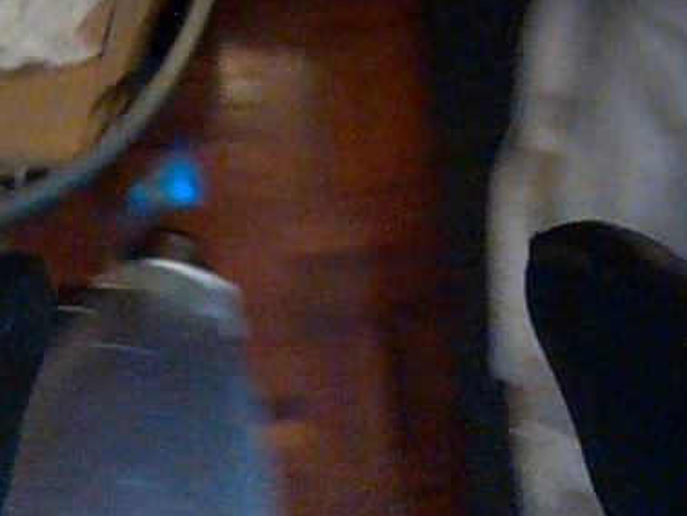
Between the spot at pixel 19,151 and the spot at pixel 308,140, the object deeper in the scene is the spot at pixel 308,140.
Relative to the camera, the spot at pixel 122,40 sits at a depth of 43.2 centimeters.
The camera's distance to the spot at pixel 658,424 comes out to 7.5 centimeters.
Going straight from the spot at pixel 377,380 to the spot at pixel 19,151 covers 36.7 centimeters.
